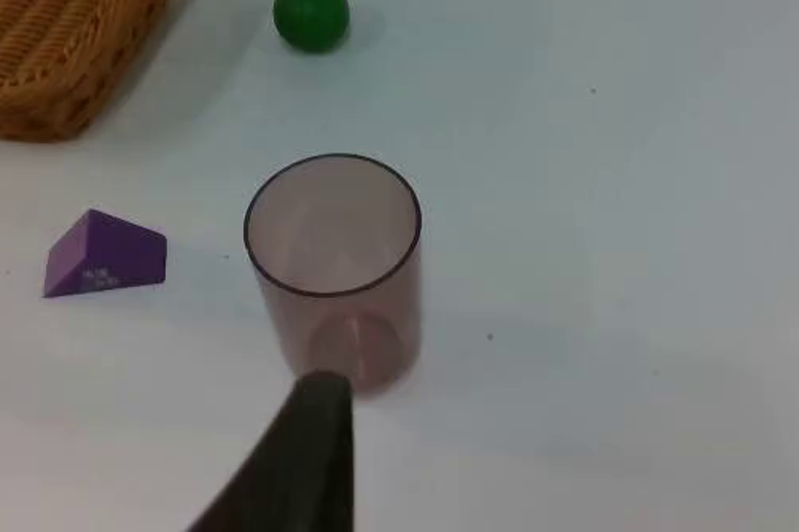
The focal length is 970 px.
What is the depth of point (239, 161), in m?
0.52
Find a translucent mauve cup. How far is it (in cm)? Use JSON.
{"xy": [335, 269], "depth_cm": 43.6}
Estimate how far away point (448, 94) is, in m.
0.55
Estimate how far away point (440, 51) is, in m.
0.57
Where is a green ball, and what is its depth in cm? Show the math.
Pixel: (311, 13)
Opposite edges: (272, 14), (349, 14)
Span in pixels = 349 - 272 = 77 px
Real span ~ 4.4 cm
Distance = focal length * real span / span in pixels = 970 * 4.4 / 77 = 55.4 cm
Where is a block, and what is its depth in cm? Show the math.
Pixel: (102, 254)
Opposite edges: (48, 256), (165, 242)
Span in pixels = sqrt((165 - 48)**2 + (256 - 242)**2) = 118 px
Real span ~ 5.6 cm
Distance = focal length * real span / span in pixels = 970 * 5.6 / 118 = 46.0 cm
